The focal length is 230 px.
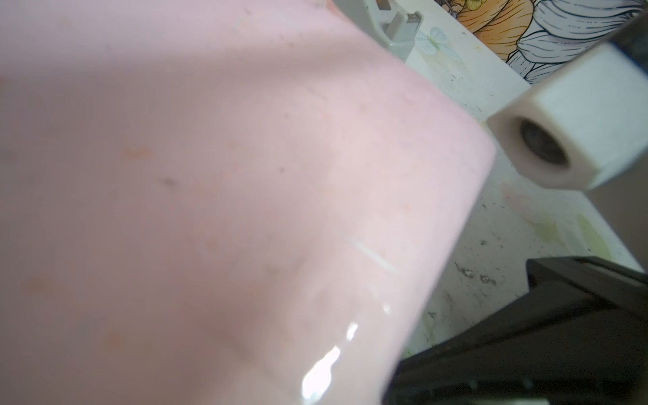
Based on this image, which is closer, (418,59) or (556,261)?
(556,261)

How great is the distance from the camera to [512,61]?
44.8 centimetres

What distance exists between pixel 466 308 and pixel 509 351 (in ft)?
0.202

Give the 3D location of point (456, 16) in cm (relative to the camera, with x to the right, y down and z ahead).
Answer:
(30.1, -35.7, 48.6)

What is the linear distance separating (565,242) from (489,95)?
0.645 ft

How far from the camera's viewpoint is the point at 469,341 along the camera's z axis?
86mm

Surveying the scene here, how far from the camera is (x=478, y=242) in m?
0.161

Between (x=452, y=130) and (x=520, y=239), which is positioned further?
(x=520, y=239)

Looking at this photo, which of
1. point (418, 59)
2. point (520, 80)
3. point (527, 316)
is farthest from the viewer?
point (520, 80)

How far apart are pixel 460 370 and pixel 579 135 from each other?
0.254ft

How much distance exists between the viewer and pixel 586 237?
21.3cm

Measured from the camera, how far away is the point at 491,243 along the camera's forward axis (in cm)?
16.6

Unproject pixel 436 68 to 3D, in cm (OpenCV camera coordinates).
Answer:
(15.4, -15.1, 29.0)

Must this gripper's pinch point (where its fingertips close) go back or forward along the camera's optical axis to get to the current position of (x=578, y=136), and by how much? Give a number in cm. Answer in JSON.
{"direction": "back", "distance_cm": 3.1}

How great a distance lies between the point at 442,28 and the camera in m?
0.378

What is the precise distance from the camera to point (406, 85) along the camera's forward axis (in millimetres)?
59

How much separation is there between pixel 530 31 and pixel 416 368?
1.941 feet

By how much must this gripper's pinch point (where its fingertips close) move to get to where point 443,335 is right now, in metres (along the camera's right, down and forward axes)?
(0.068, 0.018, 0.025)

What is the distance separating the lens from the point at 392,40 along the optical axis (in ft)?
0.704

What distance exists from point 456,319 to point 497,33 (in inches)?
22.08

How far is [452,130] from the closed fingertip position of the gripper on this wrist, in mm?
84

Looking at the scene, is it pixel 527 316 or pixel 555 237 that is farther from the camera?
pixel 555 237

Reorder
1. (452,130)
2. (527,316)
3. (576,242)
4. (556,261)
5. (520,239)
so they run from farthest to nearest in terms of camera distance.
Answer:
(576,242) > (520,239) > (556,261) > (527,316) > (452,130)

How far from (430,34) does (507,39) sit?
0.757 ft

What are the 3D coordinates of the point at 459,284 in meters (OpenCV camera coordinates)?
(0.087, 0.051, 0.138)

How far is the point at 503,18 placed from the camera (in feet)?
1.431

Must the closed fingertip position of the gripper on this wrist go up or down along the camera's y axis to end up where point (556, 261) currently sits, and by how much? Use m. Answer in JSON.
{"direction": "up", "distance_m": 0.022}
